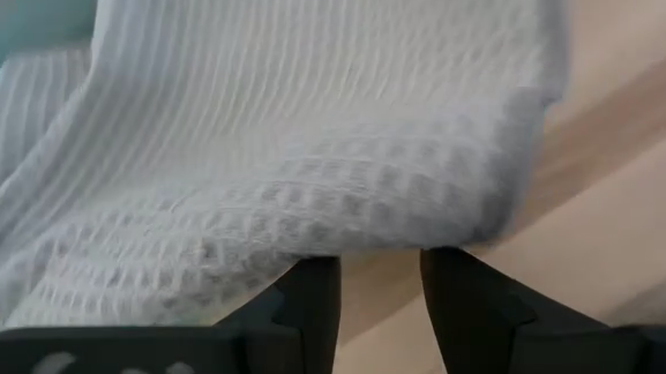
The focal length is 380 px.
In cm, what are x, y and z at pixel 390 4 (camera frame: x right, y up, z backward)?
(2.7, 8.6, -17.4)

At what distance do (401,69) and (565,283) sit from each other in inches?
4.54

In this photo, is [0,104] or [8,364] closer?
[8,364]

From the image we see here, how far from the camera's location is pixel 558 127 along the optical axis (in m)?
0.161

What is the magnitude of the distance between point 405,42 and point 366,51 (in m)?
0.018

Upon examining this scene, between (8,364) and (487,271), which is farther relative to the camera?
(487,271)

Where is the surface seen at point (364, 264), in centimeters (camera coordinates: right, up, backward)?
(1.5, -3.8, -18.2)

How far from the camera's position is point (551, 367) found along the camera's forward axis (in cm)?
4.8

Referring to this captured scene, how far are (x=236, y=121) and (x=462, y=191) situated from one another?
0.397ft

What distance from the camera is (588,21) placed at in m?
0.163

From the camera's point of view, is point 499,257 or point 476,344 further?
point 499,257

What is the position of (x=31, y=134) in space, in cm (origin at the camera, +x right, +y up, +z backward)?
(-15.1, 2.6, -18.9)

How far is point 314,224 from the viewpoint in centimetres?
11.5

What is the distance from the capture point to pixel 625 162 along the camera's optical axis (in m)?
0.152

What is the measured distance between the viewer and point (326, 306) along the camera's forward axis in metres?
0.075

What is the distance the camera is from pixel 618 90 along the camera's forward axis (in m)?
0.156

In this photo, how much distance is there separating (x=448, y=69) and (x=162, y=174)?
14.1 centimetres

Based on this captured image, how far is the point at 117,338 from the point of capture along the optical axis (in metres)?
0.036

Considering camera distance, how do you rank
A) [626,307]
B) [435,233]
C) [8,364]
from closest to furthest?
1. [8,364]
2. [435,233]
3. [626,307]

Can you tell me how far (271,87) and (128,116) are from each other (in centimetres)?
7.2

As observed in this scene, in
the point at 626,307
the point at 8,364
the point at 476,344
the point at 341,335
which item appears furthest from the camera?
the point at 341,335

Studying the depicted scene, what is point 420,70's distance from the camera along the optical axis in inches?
6.43
